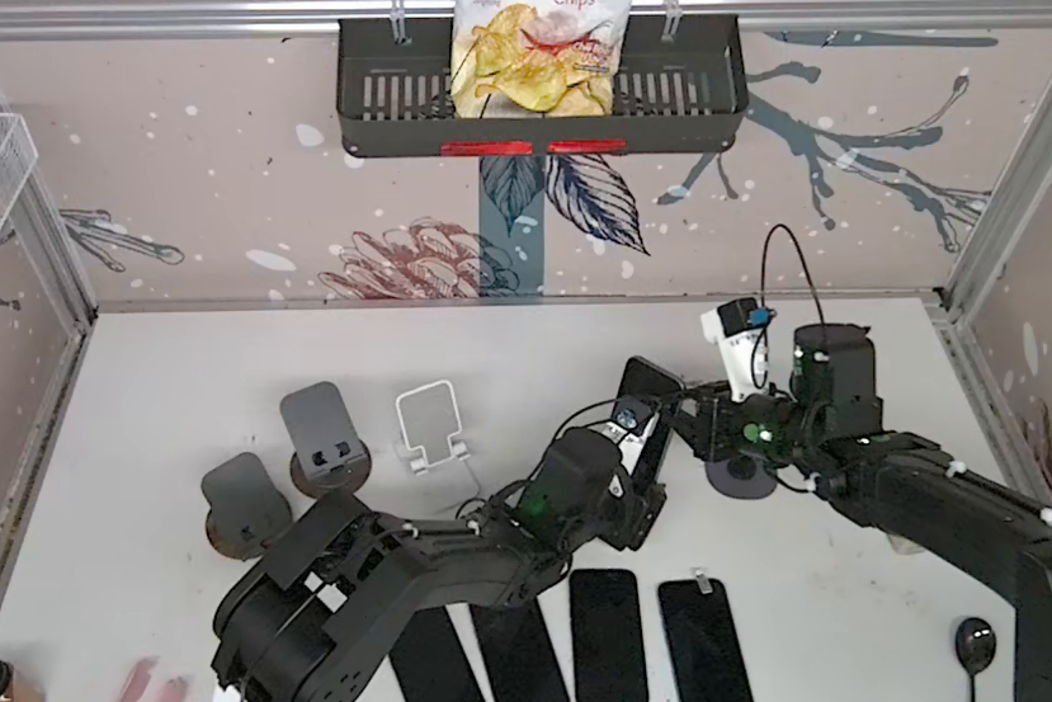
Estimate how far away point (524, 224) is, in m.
1.199
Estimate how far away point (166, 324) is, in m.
1.254
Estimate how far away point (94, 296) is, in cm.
126.5
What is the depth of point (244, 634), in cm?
56.9
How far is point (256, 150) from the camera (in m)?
1.098
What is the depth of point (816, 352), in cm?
75.6
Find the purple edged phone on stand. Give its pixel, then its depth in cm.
(524, 678), 89.6 cm
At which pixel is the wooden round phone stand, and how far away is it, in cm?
(329, 455), 101.1 cm
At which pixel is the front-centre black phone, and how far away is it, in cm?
(699, 626), 94.3 cm
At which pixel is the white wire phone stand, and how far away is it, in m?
(429, 418), 0.997 m
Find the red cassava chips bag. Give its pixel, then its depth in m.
(537, 32), 0.880 m
